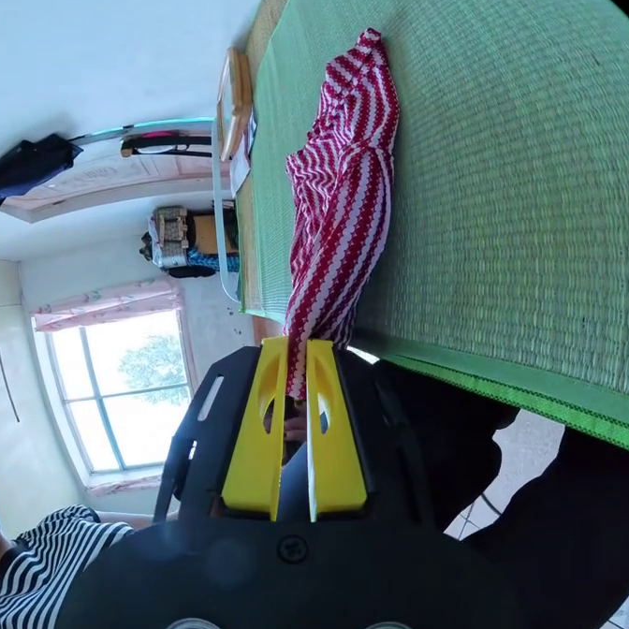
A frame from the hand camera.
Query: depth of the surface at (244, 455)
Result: 0.07 metres
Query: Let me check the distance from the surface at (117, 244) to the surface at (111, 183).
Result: 1.35 metres
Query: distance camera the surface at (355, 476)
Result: 0.06 metres
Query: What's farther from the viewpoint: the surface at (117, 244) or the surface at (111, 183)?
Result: The surface at (117, 244)
